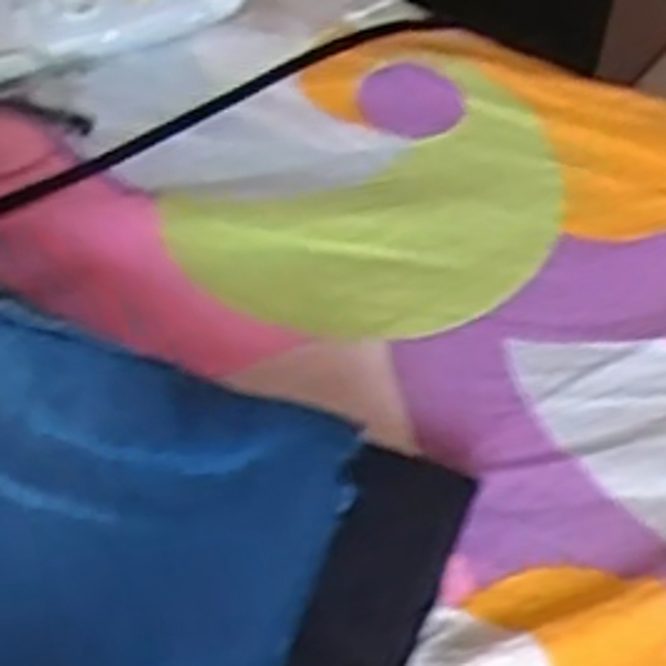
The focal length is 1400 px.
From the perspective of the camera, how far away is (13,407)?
1.358ft

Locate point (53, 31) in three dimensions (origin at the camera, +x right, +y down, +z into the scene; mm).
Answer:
(-106, -114, 536)

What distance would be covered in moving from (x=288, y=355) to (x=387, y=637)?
115 millimetres

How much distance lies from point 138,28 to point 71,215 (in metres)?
0.091

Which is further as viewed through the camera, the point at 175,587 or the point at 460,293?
the point at 460,293

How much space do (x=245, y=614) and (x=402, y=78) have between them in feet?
0.794

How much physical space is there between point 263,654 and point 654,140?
0.260m

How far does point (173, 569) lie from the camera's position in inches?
15.59

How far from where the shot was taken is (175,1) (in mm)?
545

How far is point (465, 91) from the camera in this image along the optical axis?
54.2cm

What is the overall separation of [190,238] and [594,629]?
196 millimetres

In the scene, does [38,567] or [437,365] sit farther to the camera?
[437,365]

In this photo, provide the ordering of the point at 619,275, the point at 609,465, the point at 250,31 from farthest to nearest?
1. the point at 250,31
2. the point at 619,275
3. the point at 609,465

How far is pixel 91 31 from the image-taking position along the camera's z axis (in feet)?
1.766

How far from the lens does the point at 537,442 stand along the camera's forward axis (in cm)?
45.7

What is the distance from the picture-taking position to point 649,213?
51.2 cm

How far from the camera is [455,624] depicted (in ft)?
1.390

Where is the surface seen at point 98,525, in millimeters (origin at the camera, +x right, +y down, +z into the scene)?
(-67, 55, 403)

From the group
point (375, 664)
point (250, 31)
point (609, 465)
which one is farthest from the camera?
point (250, 31)

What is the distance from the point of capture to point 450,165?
52.4cm

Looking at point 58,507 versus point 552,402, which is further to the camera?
point 552,402

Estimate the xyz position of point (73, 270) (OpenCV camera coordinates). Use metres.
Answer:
(-0.090, -0.022, 0.489)
